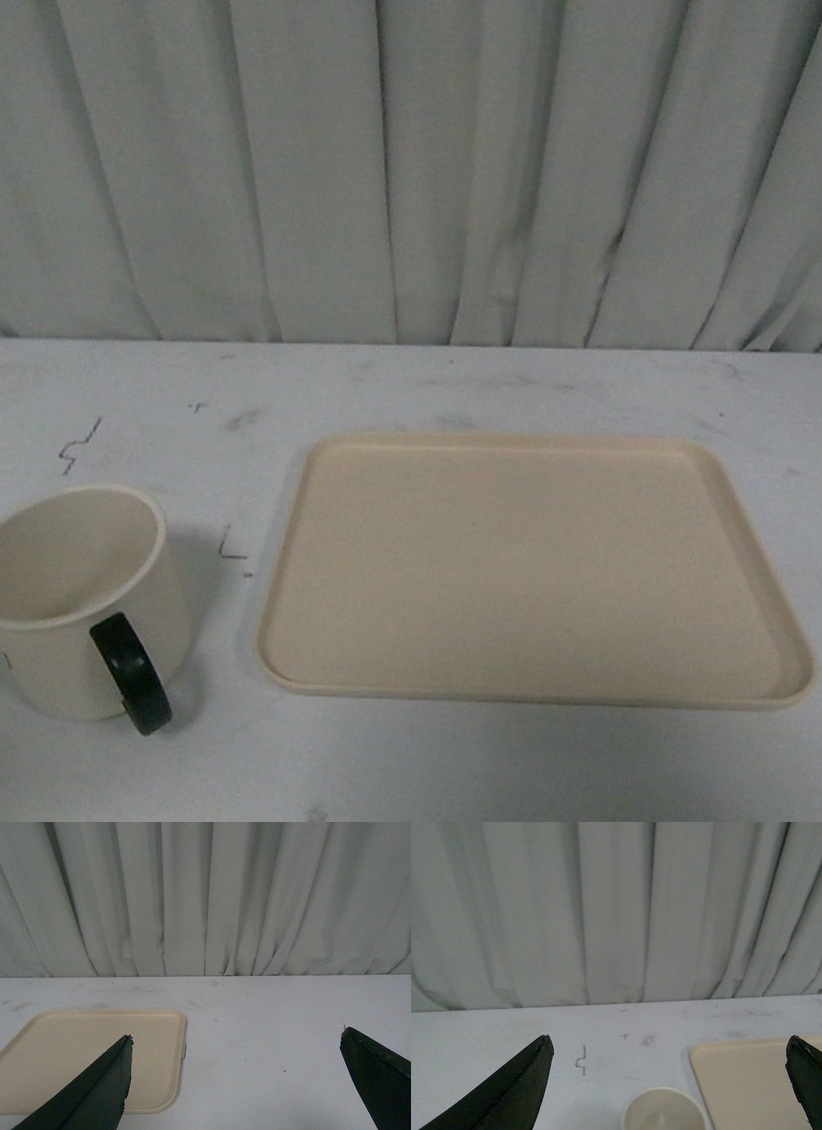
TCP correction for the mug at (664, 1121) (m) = right 0.027, down 0.279
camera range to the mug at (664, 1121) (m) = 0.371
